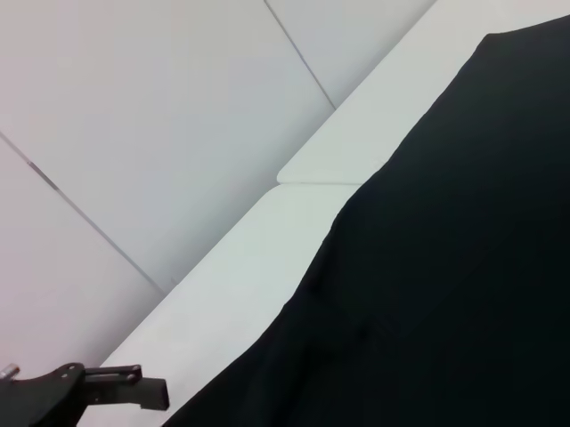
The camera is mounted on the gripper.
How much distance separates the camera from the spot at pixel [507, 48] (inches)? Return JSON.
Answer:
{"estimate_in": 25.1}
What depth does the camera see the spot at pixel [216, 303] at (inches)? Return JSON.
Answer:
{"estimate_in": 23.3}
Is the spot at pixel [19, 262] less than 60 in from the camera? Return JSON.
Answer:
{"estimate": true}
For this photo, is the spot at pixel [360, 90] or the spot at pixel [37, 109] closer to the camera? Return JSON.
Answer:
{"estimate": "spot at pixel [37, 109]"}
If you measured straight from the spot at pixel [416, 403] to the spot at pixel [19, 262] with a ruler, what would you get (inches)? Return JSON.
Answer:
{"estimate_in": 20.3}
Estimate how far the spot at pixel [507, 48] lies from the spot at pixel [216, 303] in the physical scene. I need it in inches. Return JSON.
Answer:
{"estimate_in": 17.6}
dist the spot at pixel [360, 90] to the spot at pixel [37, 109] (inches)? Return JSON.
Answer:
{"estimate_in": 17.8}
